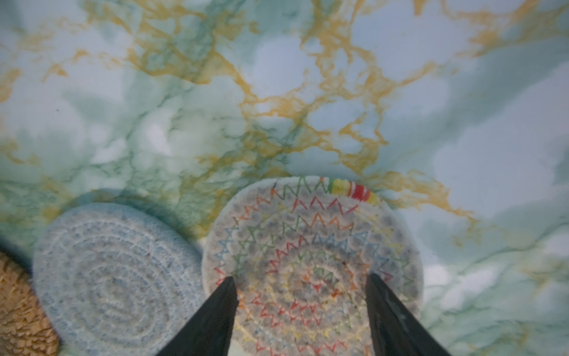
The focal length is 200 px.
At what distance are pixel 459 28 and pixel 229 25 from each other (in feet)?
0.302

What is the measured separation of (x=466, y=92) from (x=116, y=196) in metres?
0.172

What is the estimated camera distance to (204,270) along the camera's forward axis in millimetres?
99

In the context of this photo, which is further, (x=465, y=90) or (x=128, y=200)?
(x=128, y=200)

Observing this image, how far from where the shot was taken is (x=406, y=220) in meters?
0.094

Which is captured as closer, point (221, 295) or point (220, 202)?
point (221, 295)

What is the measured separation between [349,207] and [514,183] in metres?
0.072

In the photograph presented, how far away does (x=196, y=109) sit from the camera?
92mm

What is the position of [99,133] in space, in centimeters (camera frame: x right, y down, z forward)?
(-10.0, -1.8, 9.9)

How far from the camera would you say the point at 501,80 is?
7.9 centimetres

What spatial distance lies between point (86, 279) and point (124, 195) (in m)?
0.051

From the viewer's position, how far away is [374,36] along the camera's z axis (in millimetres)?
80

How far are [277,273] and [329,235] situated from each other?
0.032 meters

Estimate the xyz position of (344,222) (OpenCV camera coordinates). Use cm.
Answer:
(2.0, 2.1, 9.1)

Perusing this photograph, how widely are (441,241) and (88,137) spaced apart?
18.0 centimetres

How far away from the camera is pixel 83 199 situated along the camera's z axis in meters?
0.106

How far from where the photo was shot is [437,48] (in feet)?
0.259

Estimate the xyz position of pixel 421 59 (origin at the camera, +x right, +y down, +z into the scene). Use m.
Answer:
(0.049, -0.043, 0.080)

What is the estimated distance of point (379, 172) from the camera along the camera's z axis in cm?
9.0

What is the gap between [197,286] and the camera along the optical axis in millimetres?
103
